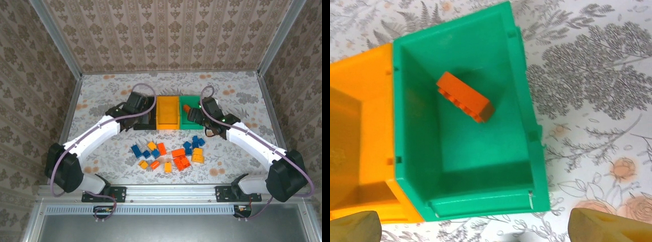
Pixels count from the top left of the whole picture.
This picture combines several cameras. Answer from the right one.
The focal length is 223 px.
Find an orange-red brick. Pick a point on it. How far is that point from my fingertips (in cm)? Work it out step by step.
Where the fingertips would meet: pixel (474, 220), depth ≈ 9.3 cm
Orange-red brick: pixel (464, 97), depth ≈ 23.2 cm
Ahead = object depth - fingertip depth = 23.2 - 9.3 = 13.9 cm
Right of the fingertips ≈ -0.9 cm
Down from the fingertips ≈ -7.5 cm
Straight-line distance = sqrt(ahead^2 + right^2 + down^2) = sqrt(13.9^2 + (-0.9)^2 + (-7.5)^2) = 15.8 cm
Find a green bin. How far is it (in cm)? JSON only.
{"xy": [476, 169], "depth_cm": 24.4}
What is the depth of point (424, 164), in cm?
21.5
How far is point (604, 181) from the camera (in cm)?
20.7
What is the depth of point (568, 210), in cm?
21.1
